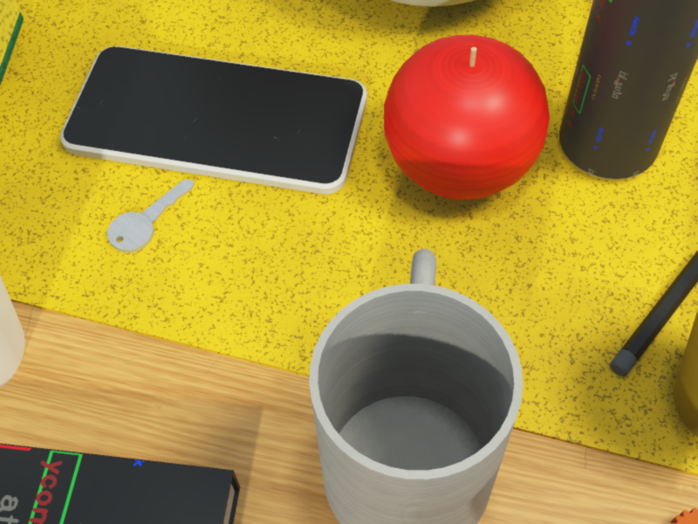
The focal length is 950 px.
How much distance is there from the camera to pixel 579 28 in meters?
0.557

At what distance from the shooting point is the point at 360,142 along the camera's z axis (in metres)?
0.517

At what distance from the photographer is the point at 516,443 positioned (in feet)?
1.404

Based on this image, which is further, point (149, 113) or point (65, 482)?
point (149, 113)

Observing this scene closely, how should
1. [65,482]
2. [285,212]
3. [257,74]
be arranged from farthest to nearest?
[257,74] → [285,212] → [65,482]

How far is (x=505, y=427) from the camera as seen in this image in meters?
0.322

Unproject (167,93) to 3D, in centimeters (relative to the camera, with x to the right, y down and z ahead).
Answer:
(-10.1, -9.3, 52.7)

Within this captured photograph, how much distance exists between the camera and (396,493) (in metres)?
0.329

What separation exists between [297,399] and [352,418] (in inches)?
1.17

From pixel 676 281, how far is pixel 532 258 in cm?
6.9

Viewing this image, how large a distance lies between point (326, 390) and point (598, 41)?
0.203 m

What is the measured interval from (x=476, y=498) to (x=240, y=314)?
158mm

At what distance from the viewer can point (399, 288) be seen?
35.2 cm

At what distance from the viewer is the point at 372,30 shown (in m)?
0.560

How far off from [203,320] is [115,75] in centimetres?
16.4

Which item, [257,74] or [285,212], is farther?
[257,74]

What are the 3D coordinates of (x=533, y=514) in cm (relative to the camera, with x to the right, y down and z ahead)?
(8.0, 10.9, 41.1)

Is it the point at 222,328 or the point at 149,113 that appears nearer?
the point at 222,328

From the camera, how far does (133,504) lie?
39.4 cm

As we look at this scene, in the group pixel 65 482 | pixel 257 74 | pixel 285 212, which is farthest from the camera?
pixel 257 74

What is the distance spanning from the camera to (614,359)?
1.436 ft

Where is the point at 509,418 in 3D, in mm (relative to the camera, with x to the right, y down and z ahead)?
(55, 54, 324)

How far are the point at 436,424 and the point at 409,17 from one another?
258 millimetres
